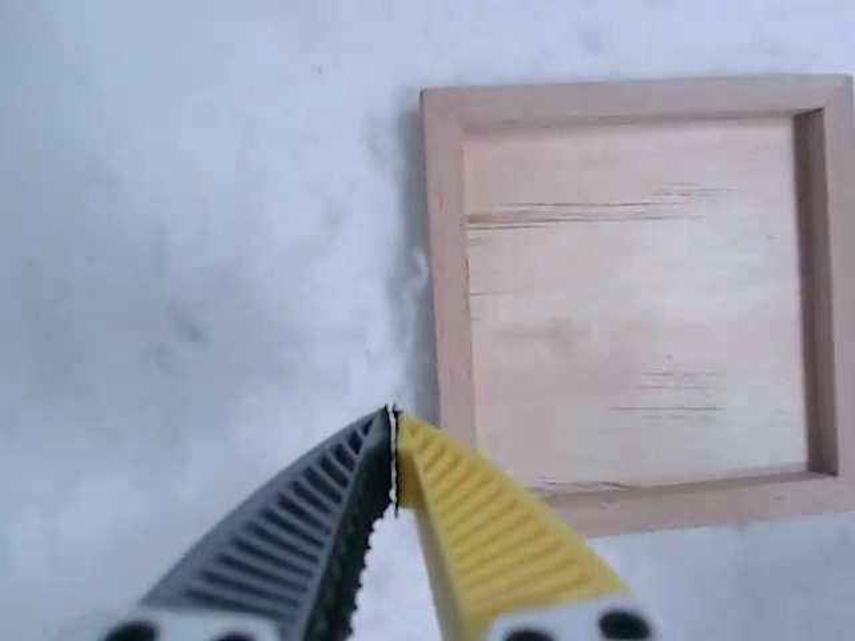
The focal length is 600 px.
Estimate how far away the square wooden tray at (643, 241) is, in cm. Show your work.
Actual span ≈ 12.8 cm
Edges: (637, 81), (652, 527)
Span in the image = sqrt((652 - 637)^2 + (527 - 81)^2) = 446 px
Depth = focal length * actual span / span in the image = 600 * 12.8 / 446 = 17.2 cm
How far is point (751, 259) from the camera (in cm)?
17.7
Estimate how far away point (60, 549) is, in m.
0.17
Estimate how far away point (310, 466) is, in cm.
10.9
